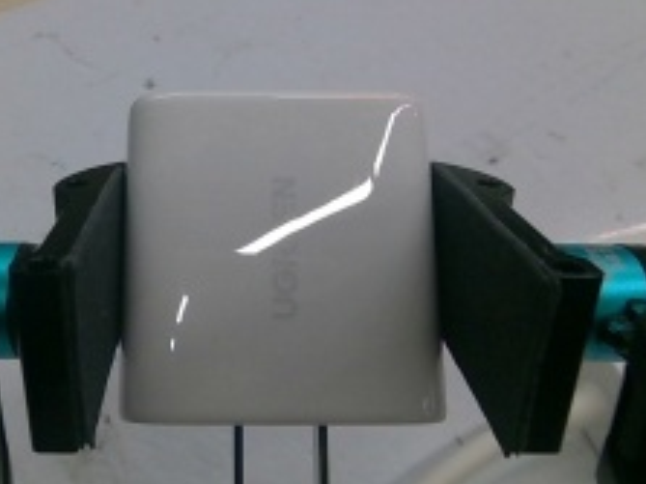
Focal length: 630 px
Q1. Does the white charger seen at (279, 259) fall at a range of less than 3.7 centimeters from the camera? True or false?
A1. false

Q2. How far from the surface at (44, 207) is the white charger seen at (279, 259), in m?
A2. 0.182 meters

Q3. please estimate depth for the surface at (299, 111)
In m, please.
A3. 0.088 meters

